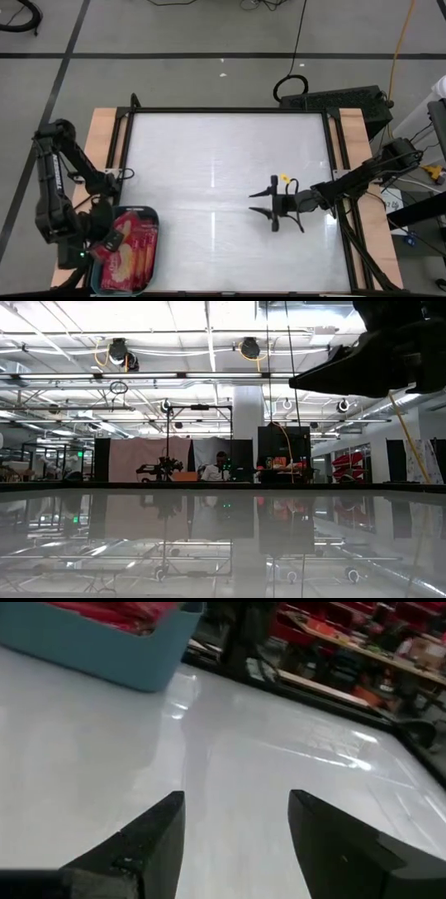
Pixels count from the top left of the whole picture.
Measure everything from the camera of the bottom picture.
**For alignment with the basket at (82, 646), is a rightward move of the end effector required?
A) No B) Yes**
A

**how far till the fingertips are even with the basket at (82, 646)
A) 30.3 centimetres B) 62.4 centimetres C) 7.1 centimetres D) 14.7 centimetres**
A

